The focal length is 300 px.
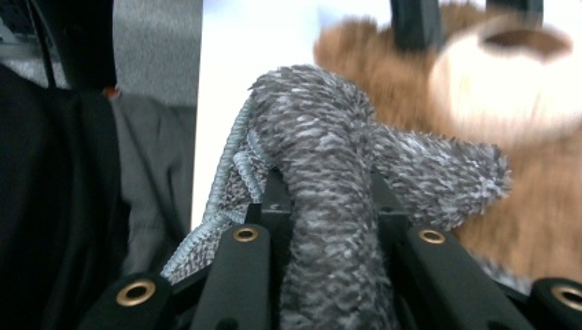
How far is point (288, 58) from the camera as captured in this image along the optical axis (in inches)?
10.16

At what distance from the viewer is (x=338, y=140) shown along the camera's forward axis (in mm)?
83

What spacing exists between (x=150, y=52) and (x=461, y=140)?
127.9 centimetres

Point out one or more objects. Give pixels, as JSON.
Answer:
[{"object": "bear", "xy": [542, 186]}]

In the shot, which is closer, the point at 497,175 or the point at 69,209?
the point at 497,175

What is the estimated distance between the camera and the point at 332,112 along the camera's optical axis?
0.287ft

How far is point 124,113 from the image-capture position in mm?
311

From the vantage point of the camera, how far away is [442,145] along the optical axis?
99 mm

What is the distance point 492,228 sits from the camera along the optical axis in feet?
0.31

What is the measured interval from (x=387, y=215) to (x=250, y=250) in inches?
1.37

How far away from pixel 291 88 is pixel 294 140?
0.02 meters

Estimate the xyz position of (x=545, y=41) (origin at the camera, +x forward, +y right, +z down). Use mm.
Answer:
(121, 104, -50)

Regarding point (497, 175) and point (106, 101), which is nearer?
point (497, 175)

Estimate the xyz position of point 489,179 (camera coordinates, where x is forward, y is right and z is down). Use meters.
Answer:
(0.095, 0.063, 0.005)

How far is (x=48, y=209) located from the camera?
20.2 centimetres

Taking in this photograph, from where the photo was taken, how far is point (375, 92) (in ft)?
0.46

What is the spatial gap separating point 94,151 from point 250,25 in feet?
0.59

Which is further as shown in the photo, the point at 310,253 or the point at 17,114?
the point at 17,114
